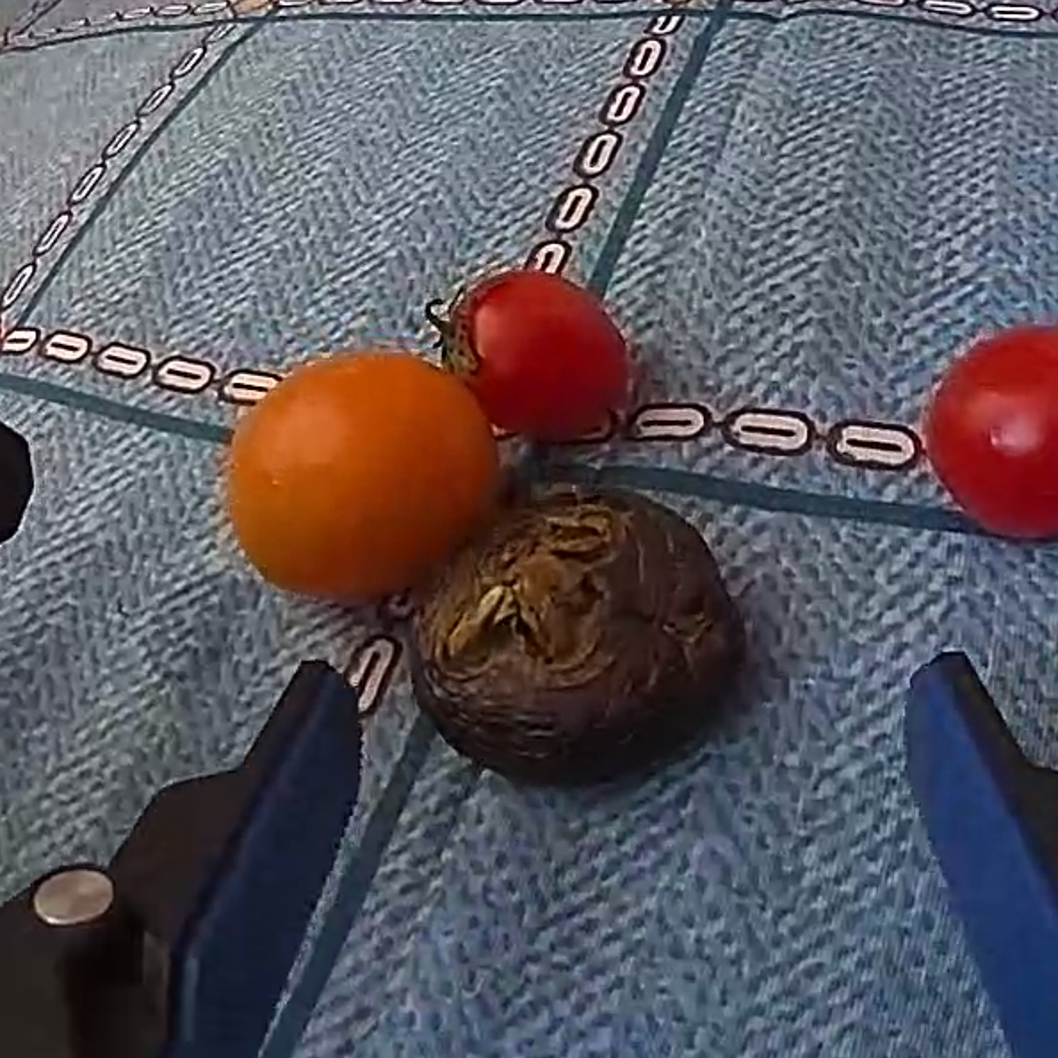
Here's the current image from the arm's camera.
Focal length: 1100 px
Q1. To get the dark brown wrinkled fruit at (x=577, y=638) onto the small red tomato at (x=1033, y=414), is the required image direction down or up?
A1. Up

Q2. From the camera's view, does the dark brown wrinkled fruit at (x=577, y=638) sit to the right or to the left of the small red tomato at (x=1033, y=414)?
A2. Left

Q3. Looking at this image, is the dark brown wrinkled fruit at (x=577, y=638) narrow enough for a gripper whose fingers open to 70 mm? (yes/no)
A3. Yes

